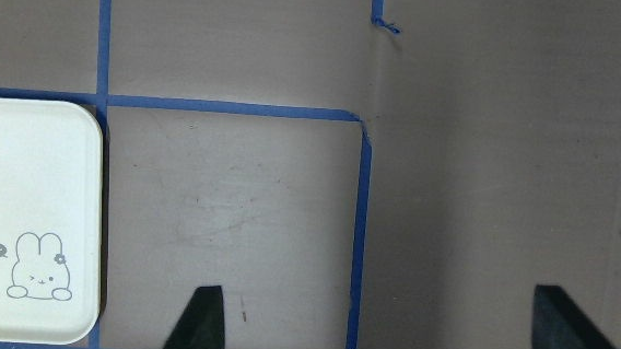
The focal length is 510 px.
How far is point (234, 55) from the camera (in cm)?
45.6
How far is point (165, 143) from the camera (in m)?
0.461
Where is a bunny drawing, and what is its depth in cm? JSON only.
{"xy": [40, 272], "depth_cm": 46.7}
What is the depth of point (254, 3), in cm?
45.3
